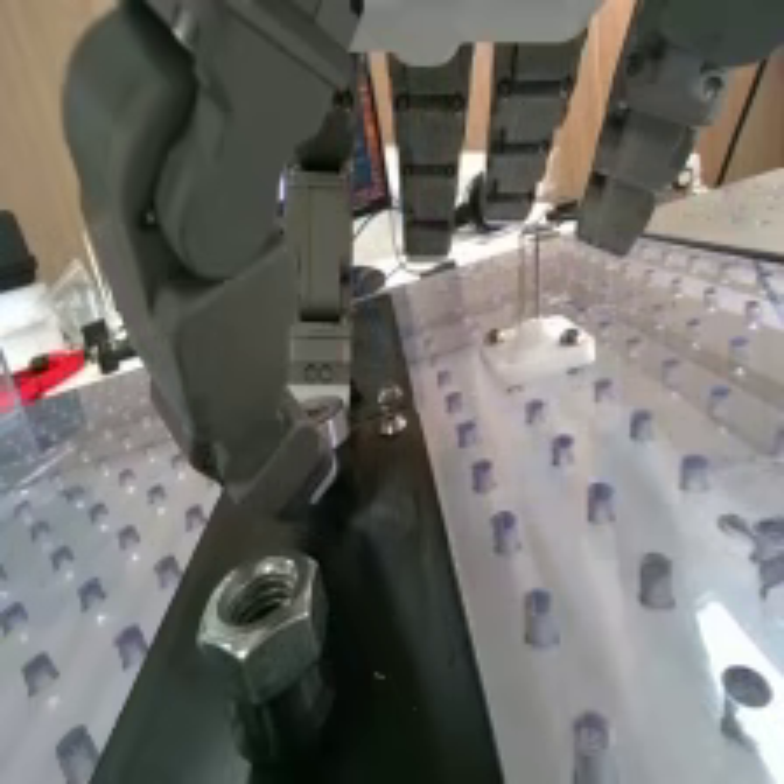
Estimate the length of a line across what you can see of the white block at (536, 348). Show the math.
Physical span ≈ 3.8 cm
Endpoints: (490, 364), (586, 332)
Apparent span = √((586 − 490)² + (364 − 332)²) = 101 px
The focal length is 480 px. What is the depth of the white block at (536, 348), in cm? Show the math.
Depth = focal length × physical span / apparent span = 480 × 3.8 / 101 = 18.1 cm
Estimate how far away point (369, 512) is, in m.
0.13
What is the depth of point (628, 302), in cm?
23.0
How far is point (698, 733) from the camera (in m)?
0.07
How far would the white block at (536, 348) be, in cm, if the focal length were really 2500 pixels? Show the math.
Depth = focal length × physical span / apparent span = 2500 × 3.8 / 101 = 94.1 cm
